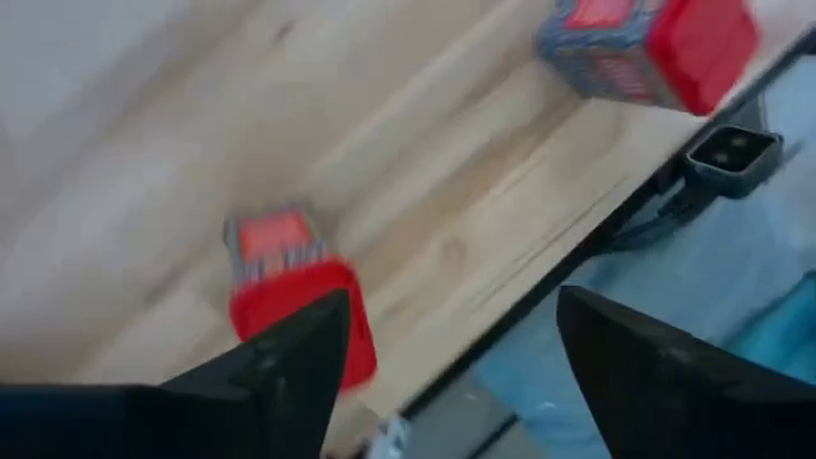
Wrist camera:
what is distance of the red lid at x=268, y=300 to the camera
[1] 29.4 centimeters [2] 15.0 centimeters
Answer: [2] 15.0 centimeters
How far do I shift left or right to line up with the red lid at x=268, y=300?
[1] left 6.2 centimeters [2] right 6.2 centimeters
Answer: [1] left 6.2 centimeters
